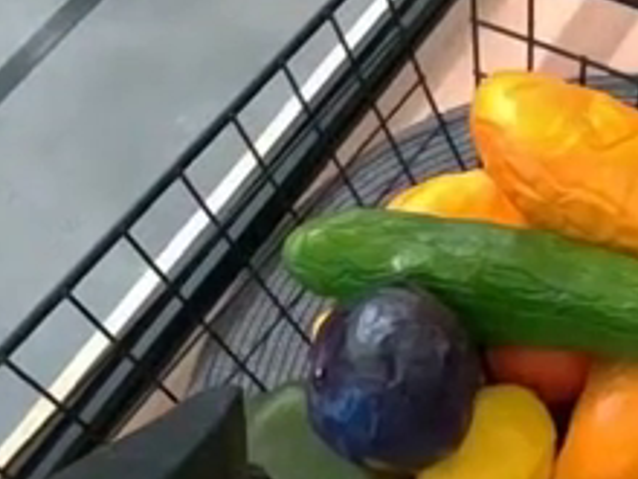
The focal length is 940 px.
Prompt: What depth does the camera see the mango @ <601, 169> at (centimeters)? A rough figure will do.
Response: 31 centimeters

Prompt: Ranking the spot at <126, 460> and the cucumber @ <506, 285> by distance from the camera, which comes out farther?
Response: the cucumber @ <506, 285>

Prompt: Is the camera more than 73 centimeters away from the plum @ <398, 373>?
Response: no

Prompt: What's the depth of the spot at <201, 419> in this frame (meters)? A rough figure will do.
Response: 0.10 meters

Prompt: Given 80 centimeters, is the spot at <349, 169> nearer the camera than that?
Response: yes

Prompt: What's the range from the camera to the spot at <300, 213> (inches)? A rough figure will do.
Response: 18 inches

